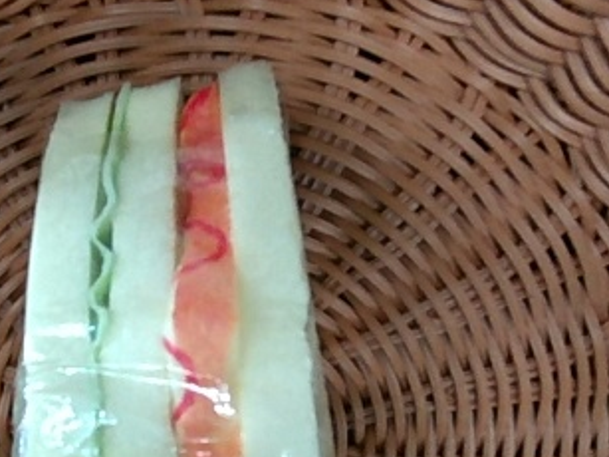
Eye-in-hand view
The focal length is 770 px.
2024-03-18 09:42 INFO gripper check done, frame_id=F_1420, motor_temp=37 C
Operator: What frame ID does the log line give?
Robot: F_1420
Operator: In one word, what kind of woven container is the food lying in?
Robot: Basket
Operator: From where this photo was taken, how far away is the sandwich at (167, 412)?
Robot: Approximately 121 mm.
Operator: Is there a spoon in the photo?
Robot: No, there is no spoon in view.
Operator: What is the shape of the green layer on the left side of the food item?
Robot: Wavy and thin
